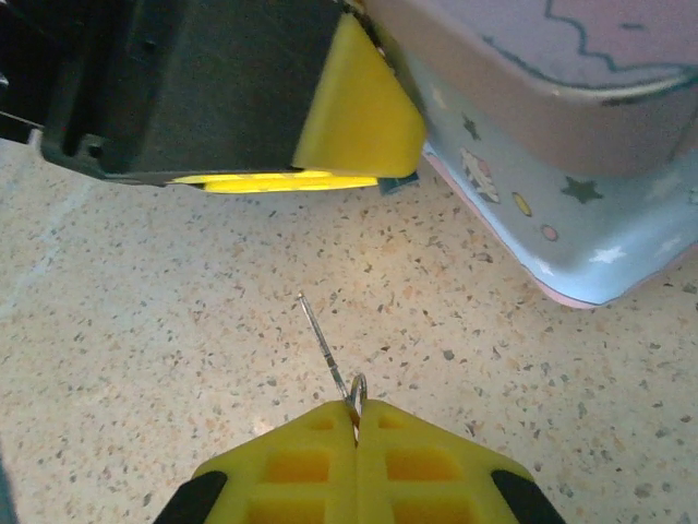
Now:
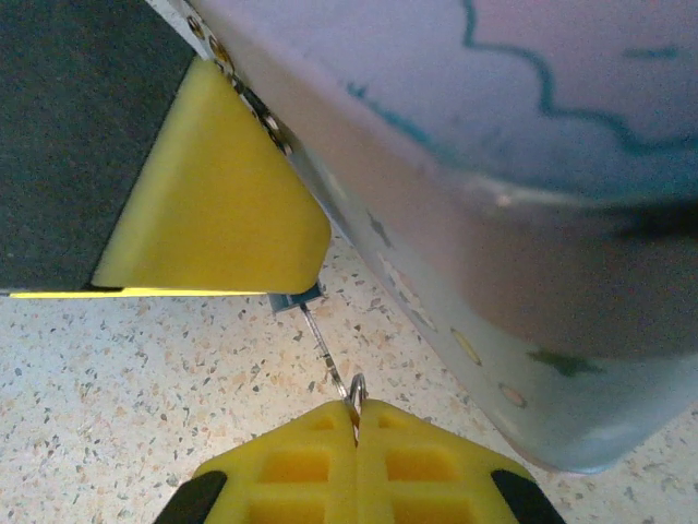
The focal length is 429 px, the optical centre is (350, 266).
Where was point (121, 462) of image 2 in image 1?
[231, 369]
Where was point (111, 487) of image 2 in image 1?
[225, 387]
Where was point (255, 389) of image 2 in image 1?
[334, 311]
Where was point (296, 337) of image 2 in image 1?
[366, 270]
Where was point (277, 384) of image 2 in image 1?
[352, 308]
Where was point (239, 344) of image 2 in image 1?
[319, 277]
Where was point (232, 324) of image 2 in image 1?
[313, 261]
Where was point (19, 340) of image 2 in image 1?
[140, 279]
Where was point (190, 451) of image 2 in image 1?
[284, 359]
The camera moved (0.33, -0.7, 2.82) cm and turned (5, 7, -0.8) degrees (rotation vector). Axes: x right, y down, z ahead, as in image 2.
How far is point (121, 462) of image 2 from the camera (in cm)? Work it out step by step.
Same point in image 1: (231, 369)
Lens distortion: small
Corrected for the turn = (231, 369) rotated by (-5, -7, 0.8) degrees = (166, 413)
Shift in y = 413 − 462 = -49 px
Pixels from centre = 413 − 266 = 147 px
Depth = (focal length × move down − pixels from centre × move ahead) ÷ shift = (429 × (-0.7) − 147 × 2.82) ÷ (-49) = (-300.3 − 414.54) ÷ (-49) = -714.84 ÷ (-49) = 14.6 cm
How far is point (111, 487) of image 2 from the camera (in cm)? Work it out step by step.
Same point in image 1: (225, 387)
Lens distortion: small
Corrected for the turn = (225, 387) rotated by (-5, -7, 0.8) degrees = (159, 433)
Shift in y = 433 − 487 = -54 px
Pixels from centre = 433 − 266 = 167 px
Depth = (focal length × move down − pixels from centre × move ahead) ÷ shift = (429 × (-0.7) − 167 × 2.82) ÷ (-54) = (-300.3 − 470.94) ÷ (-54) = -771.24 ÷ (-54) = 14.3 cm
